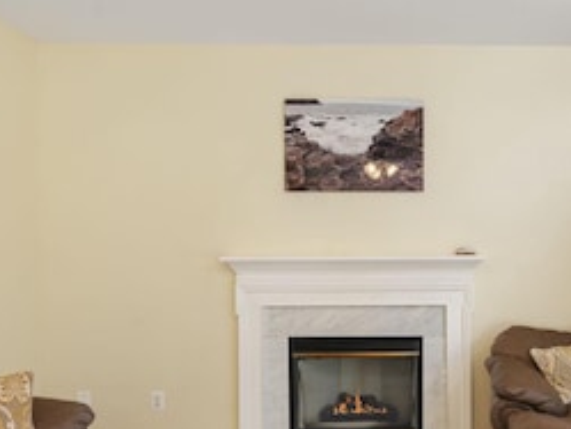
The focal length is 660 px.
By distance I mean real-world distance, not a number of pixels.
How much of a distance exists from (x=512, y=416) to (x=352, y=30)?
255 centimetres

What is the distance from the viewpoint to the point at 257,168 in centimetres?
456

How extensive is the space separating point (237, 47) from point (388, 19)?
43.7 inches

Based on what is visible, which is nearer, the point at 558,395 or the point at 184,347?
the point at 558,395

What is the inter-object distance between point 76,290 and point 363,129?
2162 millimetres

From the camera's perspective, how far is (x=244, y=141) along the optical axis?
459 centimetres

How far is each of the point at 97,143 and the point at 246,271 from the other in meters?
1.30

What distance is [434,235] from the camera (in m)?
4.29

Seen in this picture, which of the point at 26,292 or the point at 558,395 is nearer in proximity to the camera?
the point at 558,395

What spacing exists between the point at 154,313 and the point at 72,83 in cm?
159

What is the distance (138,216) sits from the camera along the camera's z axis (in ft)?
15.4

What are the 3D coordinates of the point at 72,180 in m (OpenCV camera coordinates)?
(-1.32, -0.20, 4.79)

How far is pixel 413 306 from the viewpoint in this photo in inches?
167

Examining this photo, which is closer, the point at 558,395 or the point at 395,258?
the point at 558,395

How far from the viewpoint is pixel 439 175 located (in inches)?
170

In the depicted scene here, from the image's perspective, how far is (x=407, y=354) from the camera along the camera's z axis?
4.25m

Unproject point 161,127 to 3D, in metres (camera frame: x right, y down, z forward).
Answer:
(-0.75, -0.55, 4.70)

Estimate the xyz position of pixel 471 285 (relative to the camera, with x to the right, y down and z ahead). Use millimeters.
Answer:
(1237, 472, 4185)

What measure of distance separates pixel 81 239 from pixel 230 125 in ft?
4.05

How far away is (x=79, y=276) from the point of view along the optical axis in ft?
15.5

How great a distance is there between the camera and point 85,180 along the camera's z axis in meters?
4.77
